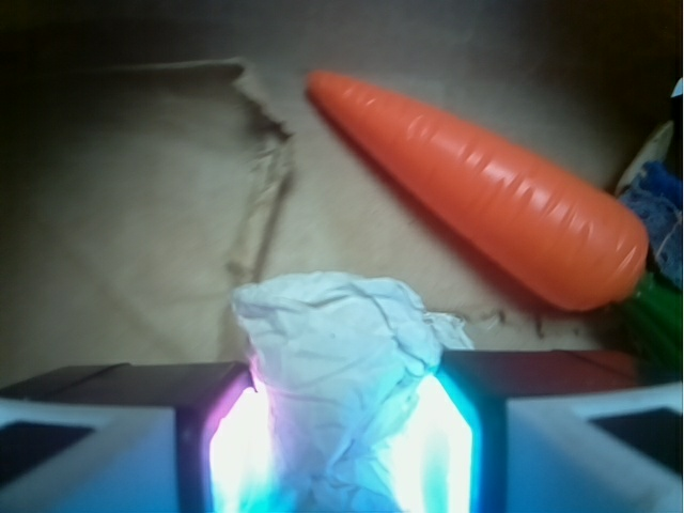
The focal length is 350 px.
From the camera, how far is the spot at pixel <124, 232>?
0.078 m.
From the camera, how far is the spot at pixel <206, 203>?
0.081 m.
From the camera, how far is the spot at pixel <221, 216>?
0.081 m.
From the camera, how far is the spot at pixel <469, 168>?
0.082 m.
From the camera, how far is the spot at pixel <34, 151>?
0.079 m.
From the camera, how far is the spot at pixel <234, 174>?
0.083 m.
